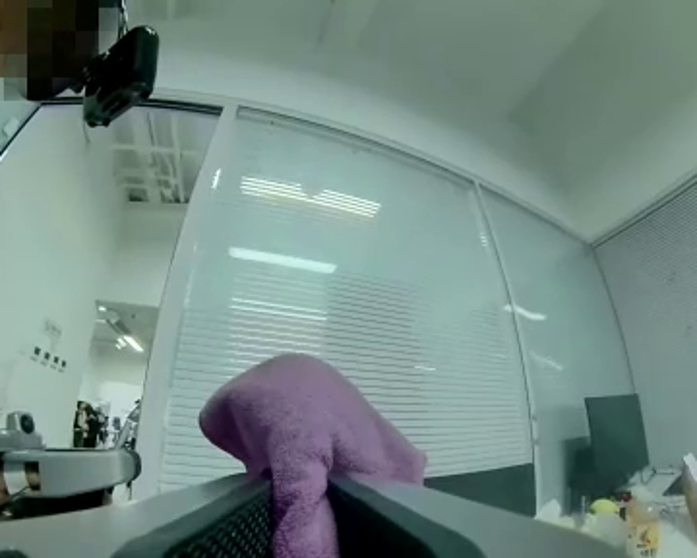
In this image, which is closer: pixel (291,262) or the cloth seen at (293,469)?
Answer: the cloth seen at (293,469)
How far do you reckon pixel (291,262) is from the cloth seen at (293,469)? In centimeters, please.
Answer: about 85.2 centimeters
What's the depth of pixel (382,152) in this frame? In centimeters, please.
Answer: about 146.0 centimeters
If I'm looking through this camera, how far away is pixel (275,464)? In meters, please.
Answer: about 0.089 meters
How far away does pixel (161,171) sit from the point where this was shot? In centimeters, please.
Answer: about 246.3 centimeters
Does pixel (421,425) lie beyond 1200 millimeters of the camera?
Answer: no
